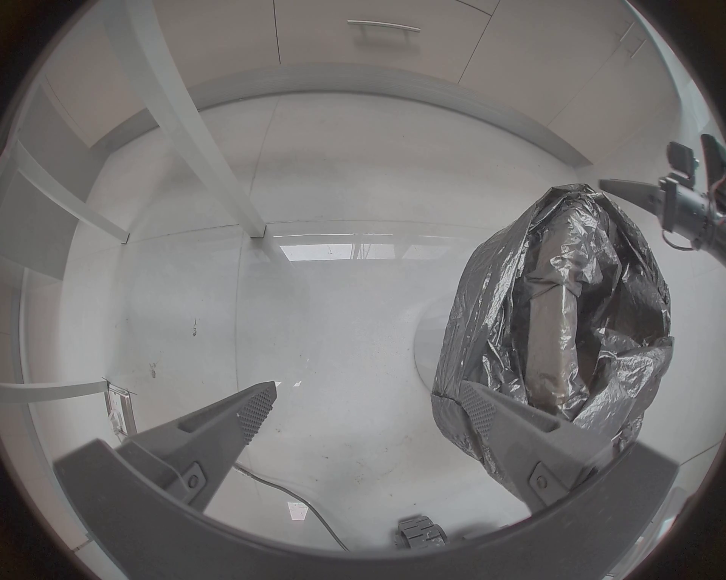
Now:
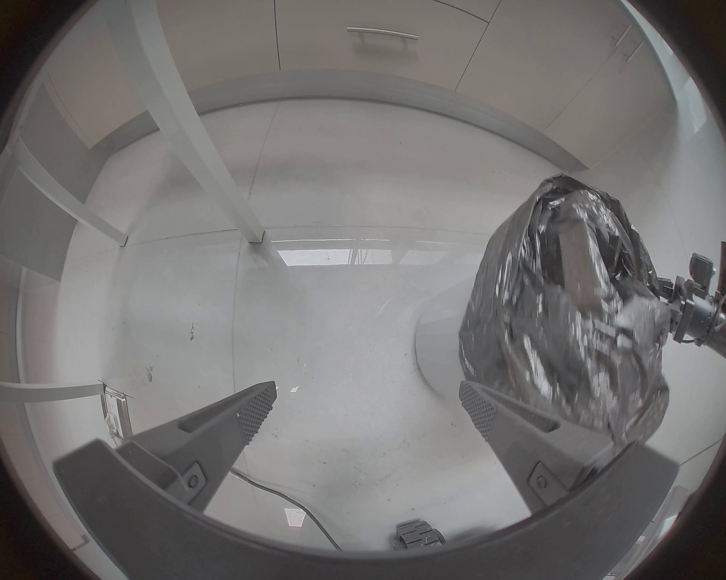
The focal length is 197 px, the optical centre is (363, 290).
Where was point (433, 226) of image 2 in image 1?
[436, 220]
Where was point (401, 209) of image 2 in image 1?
[404, 203]
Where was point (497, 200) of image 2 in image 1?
[501, 194]
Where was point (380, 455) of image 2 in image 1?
[382, 449]
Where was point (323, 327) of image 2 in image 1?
[325, 322]
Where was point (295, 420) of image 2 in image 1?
[298, 415]
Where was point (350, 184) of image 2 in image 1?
[352, 179]
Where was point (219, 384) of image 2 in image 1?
[222, 379]
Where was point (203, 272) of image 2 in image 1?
[206, 268]
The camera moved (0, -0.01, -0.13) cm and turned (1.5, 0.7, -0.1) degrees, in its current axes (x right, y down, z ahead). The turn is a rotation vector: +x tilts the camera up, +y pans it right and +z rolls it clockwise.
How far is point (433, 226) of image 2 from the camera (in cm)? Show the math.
Match in image 1: (436, 220)
Lens distortion: small
With the camera's turn undone = (436, 220) rotated by (-1.5, -0.7, 0.1) degrees = (433, 226)
Shift in x = 433 − 433 = 0 px, too small to triangulate
Estimated depth ≈ 36.8 cm
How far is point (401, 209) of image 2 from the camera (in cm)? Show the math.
Match in image 1: (404, 203)
Lens distortion: small
With the camera's turn undone = (404, 203) rotated by (-1.5, -0.7, 0.1) degrees = (401, 209)
Shift in x = 401 − 401 = 0 px, too small to triangulate
Estimated depth ≈ 36.7 cm
